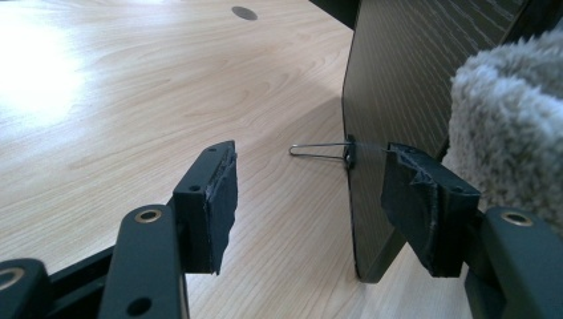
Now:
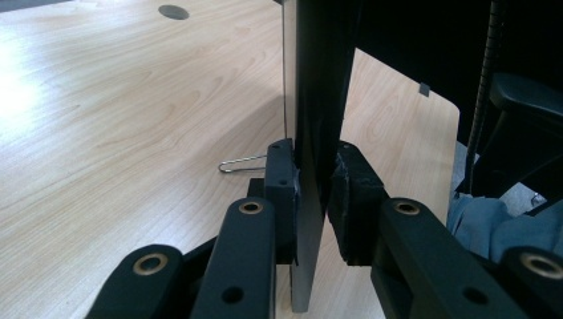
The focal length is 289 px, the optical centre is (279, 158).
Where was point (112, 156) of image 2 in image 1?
[198, 125]
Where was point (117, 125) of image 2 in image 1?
[201, 100]
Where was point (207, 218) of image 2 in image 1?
[279, 191]
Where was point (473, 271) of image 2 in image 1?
on the gripper
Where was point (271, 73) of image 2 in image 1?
[330, 77]
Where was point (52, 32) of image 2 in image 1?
[147, 17]
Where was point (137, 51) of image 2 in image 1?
[215, 41]
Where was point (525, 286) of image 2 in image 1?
on the gripper
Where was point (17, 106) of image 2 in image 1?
[122, 73]
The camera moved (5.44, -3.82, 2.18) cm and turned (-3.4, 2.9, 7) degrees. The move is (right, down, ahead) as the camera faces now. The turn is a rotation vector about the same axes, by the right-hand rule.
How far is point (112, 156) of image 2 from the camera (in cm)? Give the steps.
Match in image 1: (198, 125)
Lens distortion: small
With the camera's turn undone = (198, 125) rotated by (3.4, -2.9, -7) degrees = (177, 118)
Shift in x = 177 - 112 = 65 px
Pixels from centre = 177 - 279 = -102 px
Depth = (focal length · move right - pixels from centre · move ahead) / shift = (289 · 5.44 - (-102) · 2.18) / 65 = (1572.16 - (-222.36)) / 65 = 1794.52 / 65 = 27.6 cm
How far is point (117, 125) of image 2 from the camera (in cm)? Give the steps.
Match in image 1: (201, 100)
Lens distortion: small
With the camera's turn undone = (201, 100) rotated by (3.4, -2.9, -7) degrees = (176, 92)
Shift in x = 176 - 117 = 59 px
Pixels from centre = 176 - 279 = -103 px
Depth = (focal length · move right - pixels from centre · move ahead) / shift = (289 · 5.44 - (-103) · 2.18) / 59 = (1572.16 - (-224.54)) / 59 = 1796.7 / 59 = 30.5 cm
